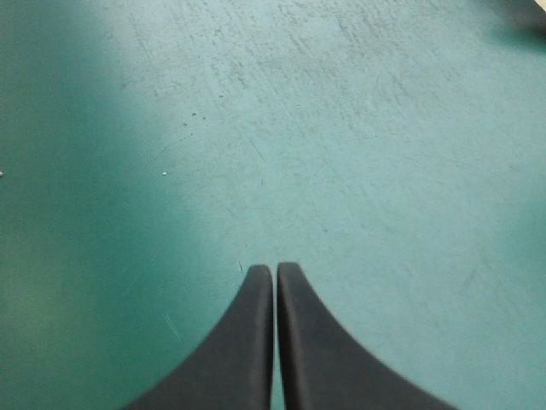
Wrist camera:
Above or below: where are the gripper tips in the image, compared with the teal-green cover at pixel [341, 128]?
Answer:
Below.
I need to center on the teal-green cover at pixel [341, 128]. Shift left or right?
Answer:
Right!
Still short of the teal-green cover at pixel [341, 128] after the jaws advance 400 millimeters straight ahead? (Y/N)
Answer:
N.
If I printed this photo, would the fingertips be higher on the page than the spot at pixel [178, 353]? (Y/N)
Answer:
Y.
